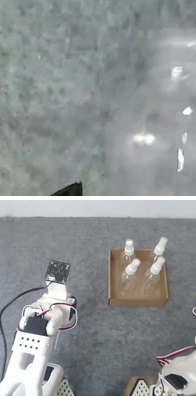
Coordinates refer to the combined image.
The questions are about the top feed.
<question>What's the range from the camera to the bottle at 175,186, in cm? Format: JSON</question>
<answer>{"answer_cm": 14.0}</answer>
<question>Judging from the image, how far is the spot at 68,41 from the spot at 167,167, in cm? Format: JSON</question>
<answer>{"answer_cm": 5.7}</answer>
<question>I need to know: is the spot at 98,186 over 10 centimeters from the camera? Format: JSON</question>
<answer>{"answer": true}</answer>
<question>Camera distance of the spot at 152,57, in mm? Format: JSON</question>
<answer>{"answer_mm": 135}</answer>
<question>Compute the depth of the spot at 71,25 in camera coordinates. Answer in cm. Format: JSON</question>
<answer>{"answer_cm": 13.4}</answer>
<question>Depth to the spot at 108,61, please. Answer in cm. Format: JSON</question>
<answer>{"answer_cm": 13.7}</answer>
